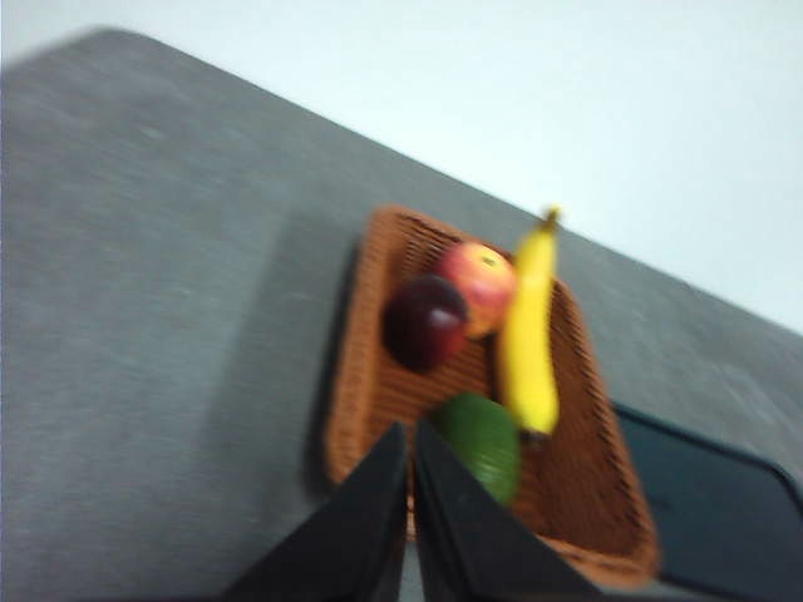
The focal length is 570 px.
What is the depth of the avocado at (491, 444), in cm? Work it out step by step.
Physical size ≈ 5.9 cm
Opposite edges: (449, 398), (519, 475)
Size in the image = √((519 - 449)² + (475 - 398)²) = 104 px
Depth = focal length × physical size / size in the image = 570 × 5.9 / 104 = 32.3 cm
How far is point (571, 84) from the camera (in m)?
0.686
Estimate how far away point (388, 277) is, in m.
0.474
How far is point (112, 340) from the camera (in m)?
0.335
